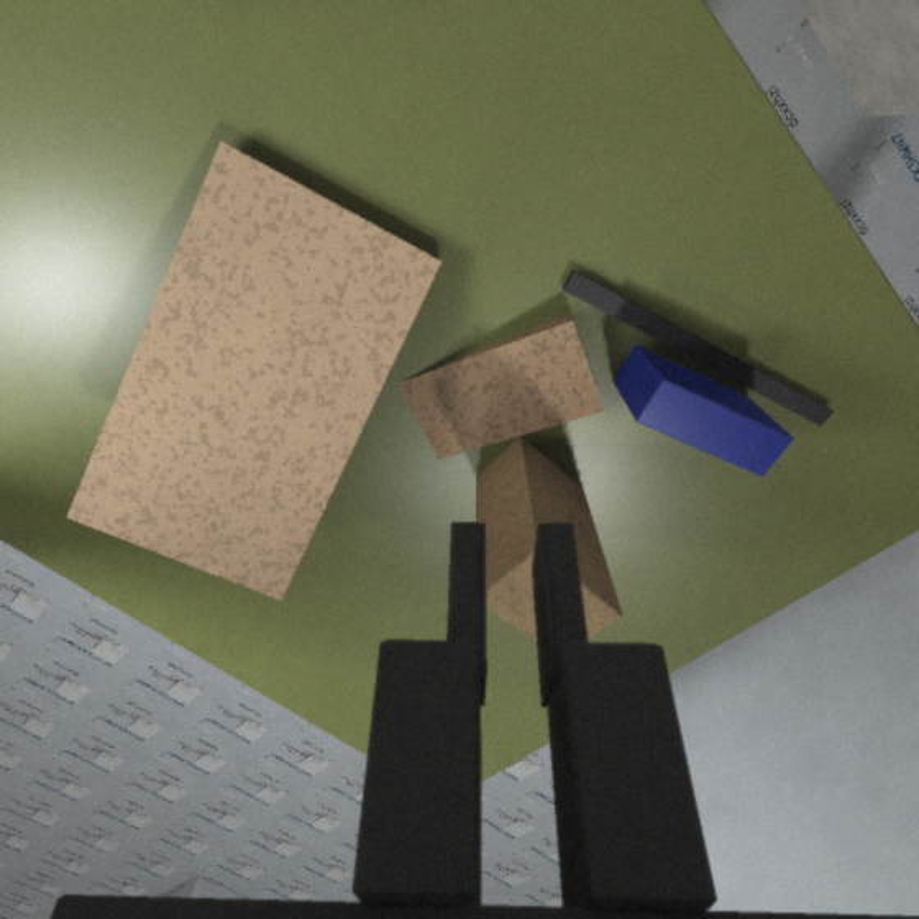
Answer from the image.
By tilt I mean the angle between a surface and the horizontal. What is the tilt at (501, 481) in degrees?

90

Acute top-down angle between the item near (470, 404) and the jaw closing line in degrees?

24

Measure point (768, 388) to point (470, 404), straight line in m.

0.172

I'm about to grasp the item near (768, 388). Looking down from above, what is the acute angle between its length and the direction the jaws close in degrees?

26

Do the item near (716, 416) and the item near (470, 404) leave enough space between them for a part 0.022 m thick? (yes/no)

No

